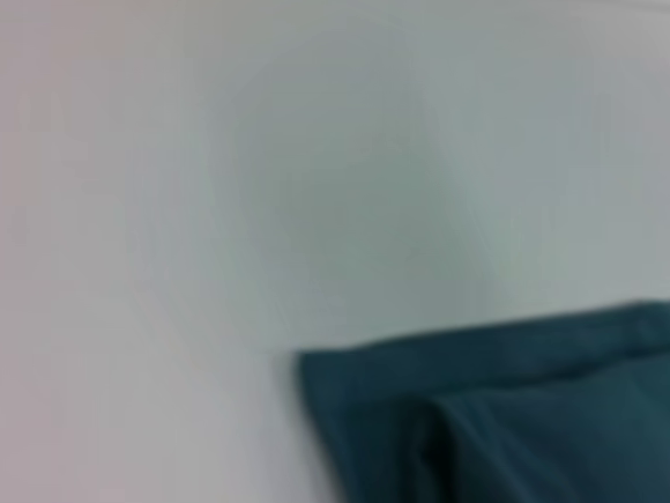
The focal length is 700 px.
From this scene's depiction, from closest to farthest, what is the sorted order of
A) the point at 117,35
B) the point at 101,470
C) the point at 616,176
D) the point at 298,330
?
the point at 101,470, the point at 298,330, the point at 117,35, the point at 616,176

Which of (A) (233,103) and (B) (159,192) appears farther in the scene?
(A) (233,103)

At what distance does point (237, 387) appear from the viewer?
23.0 centimetres

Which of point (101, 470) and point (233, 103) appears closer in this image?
point (101, 470)

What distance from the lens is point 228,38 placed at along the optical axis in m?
0.31

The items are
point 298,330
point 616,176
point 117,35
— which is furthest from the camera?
point 616,176

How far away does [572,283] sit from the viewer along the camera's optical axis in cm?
31.4

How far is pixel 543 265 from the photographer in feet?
1.03

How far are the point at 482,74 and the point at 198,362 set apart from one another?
0.23 metres

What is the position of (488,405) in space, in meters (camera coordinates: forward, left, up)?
(0.251, -0.055, -0.055)

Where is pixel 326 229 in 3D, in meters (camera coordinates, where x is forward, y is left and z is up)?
(0.278, 0.003, 0.009)

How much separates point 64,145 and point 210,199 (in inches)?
2.13

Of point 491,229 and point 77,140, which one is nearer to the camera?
point 77,140

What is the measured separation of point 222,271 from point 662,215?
0.24 m

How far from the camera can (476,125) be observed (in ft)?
1.14

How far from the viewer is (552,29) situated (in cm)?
42.1

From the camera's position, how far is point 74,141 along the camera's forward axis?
10.05 inches

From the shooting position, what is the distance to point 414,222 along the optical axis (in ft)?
0.98

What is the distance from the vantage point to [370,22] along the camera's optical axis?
35.8 cm

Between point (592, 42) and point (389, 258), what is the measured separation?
0.777 ft

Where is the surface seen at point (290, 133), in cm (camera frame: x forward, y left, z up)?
(29.8, 1.9, 5.0)

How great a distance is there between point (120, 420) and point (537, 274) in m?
0.19

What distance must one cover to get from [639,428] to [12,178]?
0.811 ft
